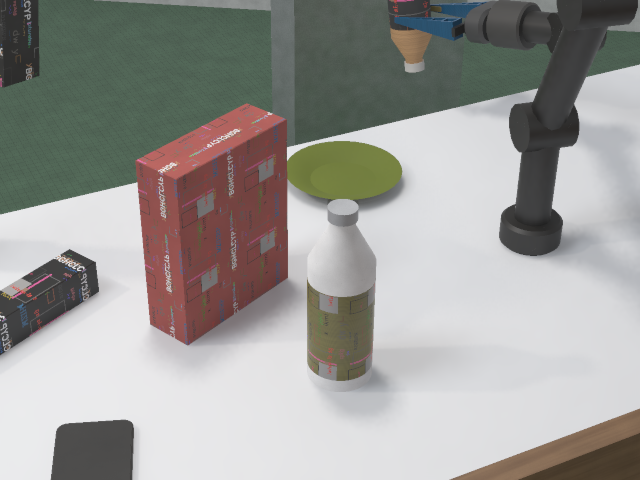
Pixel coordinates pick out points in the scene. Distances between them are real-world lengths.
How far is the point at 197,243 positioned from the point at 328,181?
0.37 m

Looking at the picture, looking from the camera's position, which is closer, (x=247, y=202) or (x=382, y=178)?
(x=247, y=202)

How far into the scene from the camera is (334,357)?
1.19 metres

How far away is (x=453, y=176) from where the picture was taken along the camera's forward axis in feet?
5.20

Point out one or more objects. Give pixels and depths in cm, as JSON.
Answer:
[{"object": "box", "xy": [214, 220], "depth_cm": 123.5}, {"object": "bottle", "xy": [340, 303], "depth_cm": 115.5}]

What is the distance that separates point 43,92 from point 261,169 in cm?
269.6

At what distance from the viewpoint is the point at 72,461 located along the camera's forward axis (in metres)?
1.12

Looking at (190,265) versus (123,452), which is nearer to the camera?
(123,452)

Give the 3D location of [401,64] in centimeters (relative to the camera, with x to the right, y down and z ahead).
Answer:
(19.9, -42.9, 289.0)

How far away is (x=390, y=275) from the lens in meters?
1.39

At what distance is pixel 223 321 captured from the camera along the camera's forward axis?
4.312 ft

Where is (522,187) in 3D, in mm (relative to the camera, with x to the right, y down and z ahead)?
(240, -62, 1401)

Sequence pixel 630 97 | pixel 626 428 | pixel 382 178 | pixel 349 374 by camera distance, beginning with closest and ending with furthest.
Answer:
pixel 626 428, pixel 349 374, pixel 382 178, pixel 630 97

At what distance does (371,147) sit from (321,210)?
152mm

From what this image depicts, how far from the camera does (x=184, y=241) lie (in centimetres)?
120.8

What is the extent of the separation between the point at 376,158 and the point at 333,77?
4.097 ft

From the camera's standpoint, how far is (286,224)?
1343 millimetres

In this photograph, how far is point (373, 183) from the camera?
1.56m
